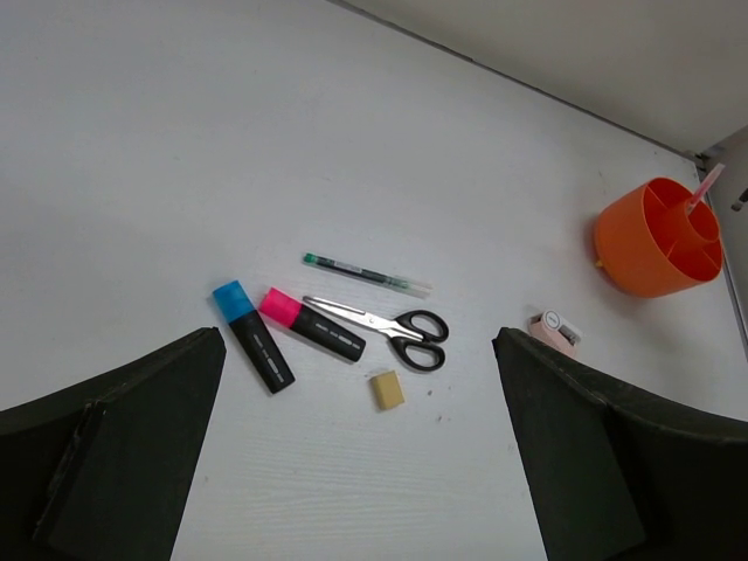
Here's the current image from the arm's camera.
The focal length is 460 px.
Relative to the jaws, the side-to-side position of the scissors is 4cm to the right.
Horizontally, the green pen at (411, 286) is offset from the gripper to the right.
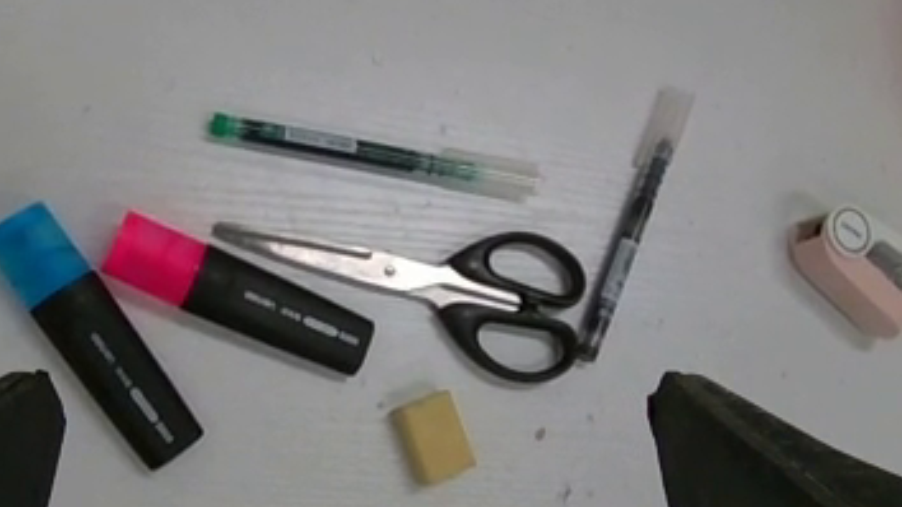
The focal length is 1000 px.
Relative to the jaws, the side-to-side position of the green pen at (457, 169) is 3cm to the right.
Horizontally, the blue-capped marker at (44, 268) is offset from the gripper to the left.
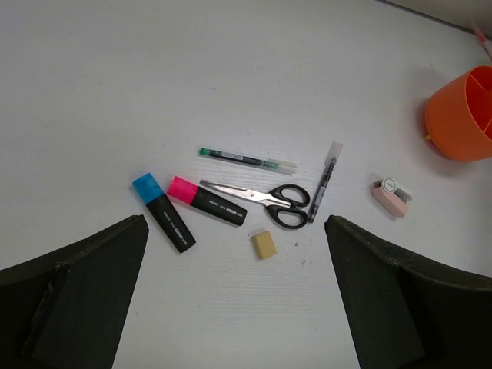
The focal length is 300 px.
Relative to the jaws, the side-to-side position of the blue-capped marker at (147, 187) is 11cm to the left.
Horizontally, the grey pen at (335, 149) is offset from the gripper to the right.
